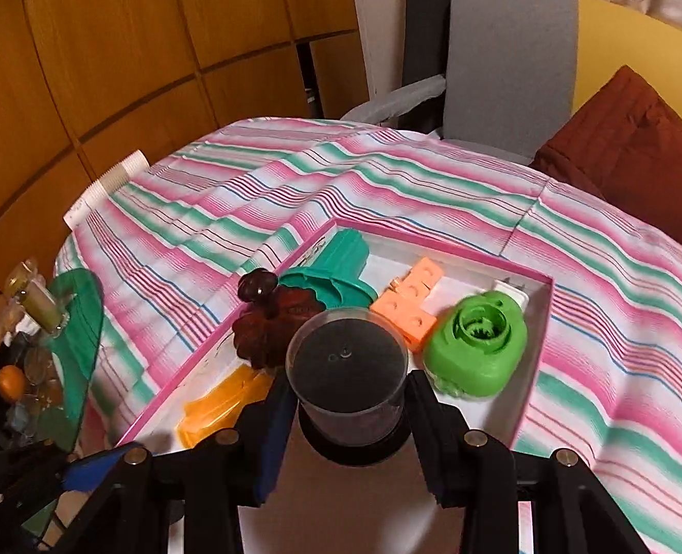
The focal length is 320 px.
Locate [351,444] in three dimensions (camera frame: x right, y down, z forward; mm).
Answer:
(4, 67, 115)

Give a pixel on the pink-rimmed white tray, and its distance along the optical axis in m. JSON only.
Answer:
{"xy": [536, 339], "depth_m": 0.155}

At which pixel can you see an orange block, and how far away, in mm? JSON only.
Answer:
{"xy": [408, 306], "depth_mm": 194}

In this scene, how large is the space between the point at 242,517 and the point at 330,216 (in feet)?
0.872

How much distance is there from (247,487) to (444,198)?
1.001 ft

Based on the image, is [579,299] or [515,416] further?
[579,299]

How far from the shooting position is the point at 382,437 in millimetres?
119

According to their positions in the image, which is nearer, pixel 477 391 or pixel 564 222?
pixel 477 391

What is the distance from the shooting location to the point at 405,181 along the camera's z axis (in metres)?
0.338

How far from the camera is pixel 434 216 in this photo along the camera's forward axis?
0.931ft

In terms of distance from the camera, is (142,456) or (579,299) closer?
(142,456)

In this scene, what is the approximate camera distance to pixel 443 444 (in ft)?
0.234

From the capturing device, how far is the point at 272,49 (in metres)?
0.822

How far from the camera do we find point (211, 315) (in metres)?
0.233

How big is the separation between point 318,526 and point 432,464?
10.4 cm

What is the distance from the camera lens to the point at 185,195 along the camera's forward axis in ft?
1.424

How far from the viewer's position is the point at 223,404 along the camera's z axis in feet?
0.539

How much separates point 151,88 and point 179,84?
85 mm

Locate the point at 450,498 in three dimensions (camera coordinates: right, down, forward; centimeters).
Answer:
(2.5, 5.2, 5.8)
